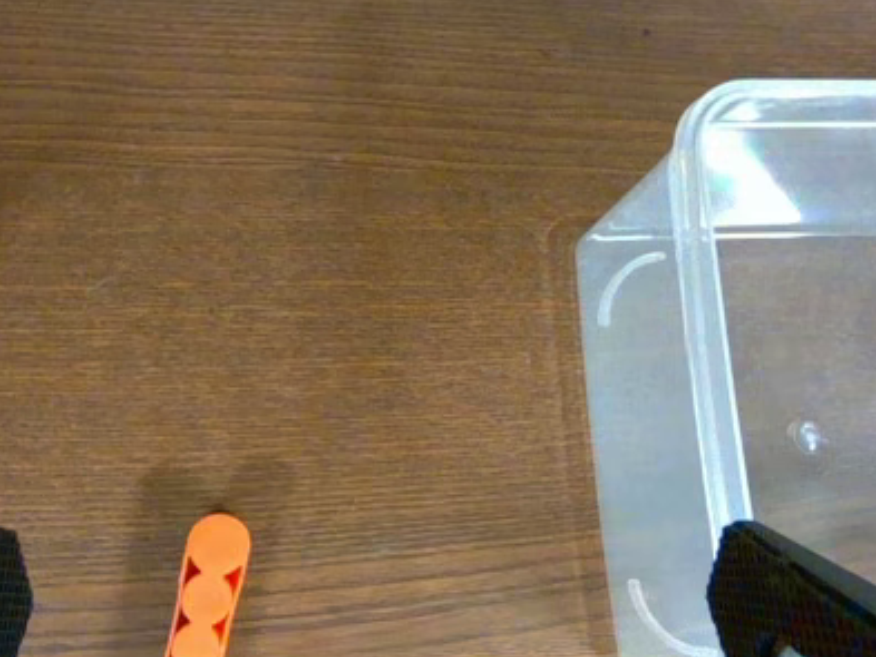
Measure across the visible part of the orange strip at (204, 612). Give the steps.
Physical size ~ 1.7 cm
Opposite edges: (178, 608), (232, 618)
Apparent size = sqrt((232 - 178)**2 + (618 - 608)**2) = 55 px
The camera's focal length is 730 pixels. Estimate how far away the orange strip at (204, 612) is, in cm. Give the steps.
Distance from the camera = focal length * physical size / apparent size = 730 * 1.7 / 55 = 22.6 cm
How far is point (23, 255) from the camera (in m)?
0.254
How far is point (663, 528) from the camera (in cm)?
22.9
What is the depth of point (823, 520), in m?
0.266
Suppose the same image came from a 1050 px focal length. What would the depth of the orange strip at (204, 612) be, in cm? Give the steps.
Distance from the camera = focal length * physical size / apparent size = 1050 * 1.7 / 55 = 32.5 cm
